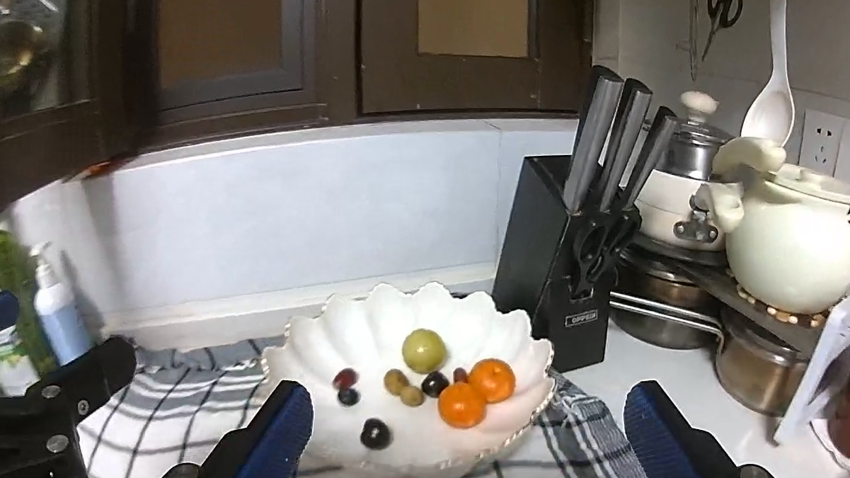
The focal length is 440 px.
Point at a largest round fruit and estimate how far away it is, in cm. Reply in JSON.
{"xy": [424, 348], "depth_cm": 45.4}
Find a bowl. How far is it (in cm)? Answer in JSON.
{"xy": [349, 340], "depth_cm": 48.8}
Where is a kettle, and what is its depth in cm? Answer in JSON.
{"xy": [792, 255], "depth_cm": 32.0}
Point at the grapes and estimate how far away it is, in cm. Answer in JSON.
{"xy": [376, 435], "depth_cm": 36.3}
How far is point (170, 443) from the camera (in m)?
0.34
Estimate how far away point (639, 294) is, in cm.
51.8
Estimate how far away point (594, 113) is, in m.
0.33
